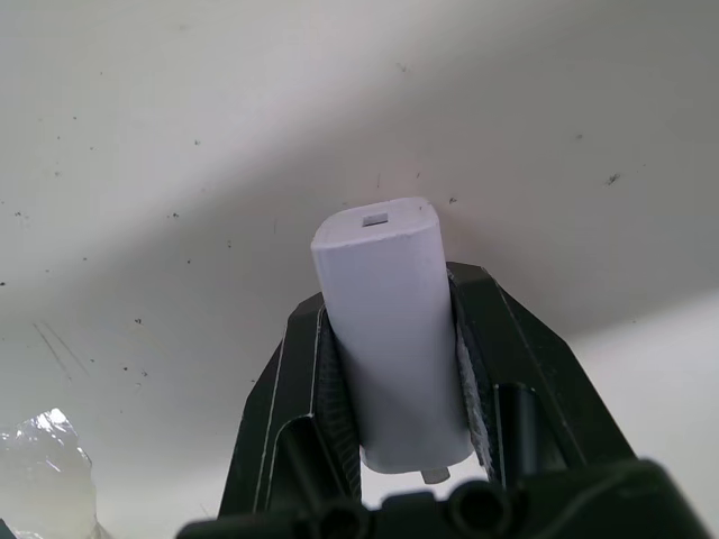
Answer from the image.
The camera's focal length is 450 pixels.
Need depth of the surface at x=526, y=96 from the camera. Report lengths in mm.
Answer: 85mm.
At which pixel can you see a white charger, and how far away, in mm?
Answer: x=388, y=337, 75mm
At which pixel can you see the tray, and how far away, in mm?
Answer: No tray visible.
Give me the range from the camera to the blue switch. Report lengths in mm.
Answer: No blue switch in view.
